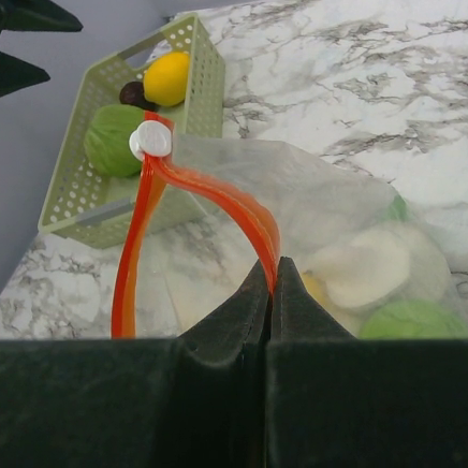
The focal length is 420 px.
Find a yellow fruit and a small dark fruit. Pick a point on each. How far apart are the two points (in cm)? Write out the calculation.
Yellow fruit: pixel (165, 81), depth ≈ 58.3 cm
Small dark fruit: pixel (132, 94), depth ≈ 61.7 cm
Difference across the image ≈ 6.0 cm
Depth difference = 61.7 - 58.3 = 3.4 cm
Distance = √(difference across the image² + depth difference²) = √(6.0² + 3.4²) = 6.9 cm
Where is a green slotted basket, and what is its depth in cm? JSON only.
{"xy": [105, 207], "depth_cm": 45.6}
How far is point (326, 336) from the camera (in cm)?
8.0
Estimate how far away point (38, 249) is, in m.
0.620
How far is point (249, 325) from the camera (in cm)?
8.6
